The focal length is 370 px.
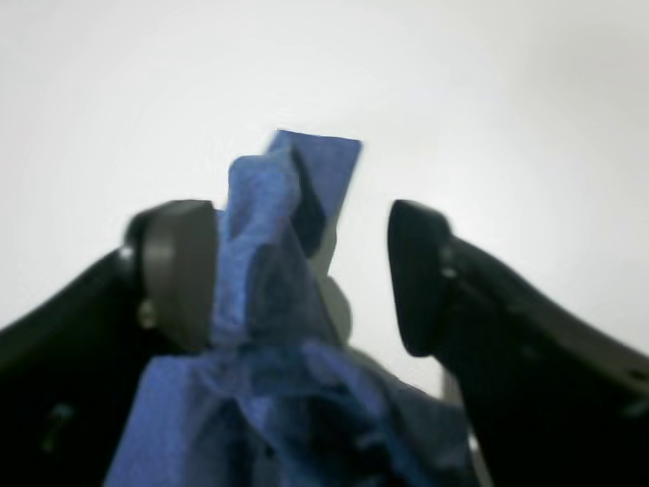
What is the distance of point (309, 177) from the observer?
21.4 cm

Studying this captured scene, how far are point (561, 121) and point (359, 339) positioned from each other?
0.487 feet

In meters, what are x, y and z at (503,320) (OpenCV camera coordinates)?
(0.033, 0.014, 0.068)

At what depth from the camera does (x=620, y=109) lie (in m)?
0.174

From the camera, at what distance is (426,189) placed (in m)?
0.198

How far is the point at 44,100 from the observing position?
328 mm

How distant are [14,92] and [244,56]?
25.5 centimetres

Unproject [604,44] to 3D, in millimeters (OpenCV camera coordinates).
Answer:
(137, -98, 182)

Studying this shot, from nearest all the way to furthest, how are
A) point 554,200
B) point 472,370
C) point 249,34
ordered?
point 472,370, point 554,200, point 249,34

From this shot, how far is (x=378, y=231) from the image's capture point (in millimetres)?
204

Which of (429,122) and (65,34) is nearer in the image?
(429,122)

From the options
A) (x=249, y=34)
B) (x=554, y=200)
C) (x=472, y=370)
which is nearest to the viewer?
(x=472, y=370)

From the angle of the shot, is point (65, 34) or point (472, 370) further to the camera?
point (65, 34)

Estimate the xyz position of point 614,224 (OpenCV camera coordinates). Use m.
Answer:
(0.130, -0.008, 0.166)

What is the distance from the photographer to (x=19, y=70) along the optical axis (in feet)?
1.148

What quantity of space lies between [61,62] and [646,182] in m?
0.437

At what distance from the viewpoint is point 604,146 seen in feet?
0.568

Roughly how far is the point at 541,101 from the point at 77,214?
32.4cm

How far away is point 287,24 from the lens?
0.251 metres

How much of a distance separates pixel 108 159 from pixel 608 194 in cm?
32.3

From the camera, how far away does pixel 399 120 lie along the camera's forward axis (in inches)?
8.30

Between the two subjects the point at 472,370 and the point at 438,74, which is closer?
the point at 472,370

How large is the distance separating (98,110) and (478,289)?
33.4 centimetres
